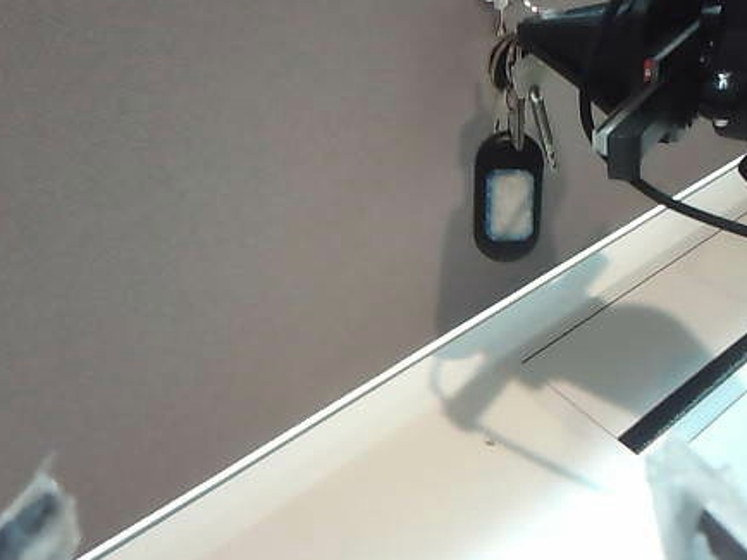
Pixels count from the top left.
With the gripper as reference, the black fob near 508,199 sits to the right.
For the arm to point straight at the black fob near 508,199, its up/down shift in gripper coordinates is 13.0 cm down.
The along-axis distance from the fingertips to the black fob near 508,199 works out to 32.5 cm.
